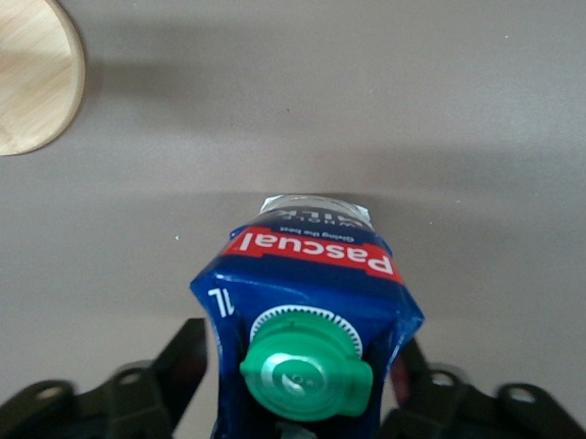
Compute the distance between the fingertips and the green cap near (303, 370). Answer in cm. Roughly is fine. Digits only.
7
